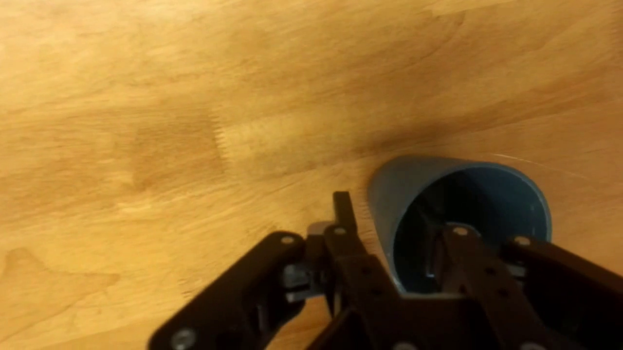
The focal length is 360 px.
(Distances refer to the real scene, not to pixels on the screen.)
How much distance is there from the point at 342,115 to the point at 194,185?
4.06 inches

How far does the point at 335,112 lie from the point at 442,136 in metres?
0.075

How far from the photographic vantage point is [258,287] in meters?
0.098

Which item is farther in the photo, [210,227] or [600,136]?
[600,136]

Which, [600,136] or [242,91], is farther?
[600,136]

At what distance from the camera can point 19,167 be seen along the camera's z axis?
0.207 m

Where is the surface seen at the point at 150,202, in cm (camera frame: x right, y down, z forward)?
(-10.2, 1.6, 22.3)

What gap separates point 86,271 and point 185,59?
0.490ft

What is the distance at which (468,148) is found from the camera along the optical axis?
24.3 centimetres

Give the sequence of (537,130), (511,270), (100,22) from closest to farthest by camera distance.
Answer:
(511,270) < (100,22) < (537,130)

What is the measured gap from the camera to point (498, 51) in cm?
22.8

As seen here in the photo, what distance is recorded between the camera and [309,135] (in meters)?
0.226

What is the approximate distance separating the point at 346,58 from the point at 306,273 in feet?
0.476

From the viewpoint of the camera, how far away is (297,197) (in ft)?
0.774

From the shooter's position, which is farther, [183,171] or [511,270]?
[183,171]

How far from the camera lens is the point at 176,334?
0.081 m

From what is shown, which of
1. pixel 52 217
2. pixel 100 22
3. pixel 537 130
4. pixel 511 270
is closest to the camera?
pixel 511 270

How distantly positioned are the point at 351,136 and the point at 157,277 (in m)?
0.158

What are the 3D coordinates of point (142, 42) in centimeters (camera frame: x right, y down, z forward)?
(-9.5, -7.5, 19.9)

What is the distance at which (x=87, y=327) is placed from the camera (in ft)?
0.784

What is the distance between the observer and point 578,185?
0.863 feet

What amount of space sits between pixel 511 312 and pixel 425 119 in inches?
6.73

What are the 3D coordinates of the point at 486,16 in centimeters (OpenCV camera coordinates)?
(10.8, -10.0, 22.1)
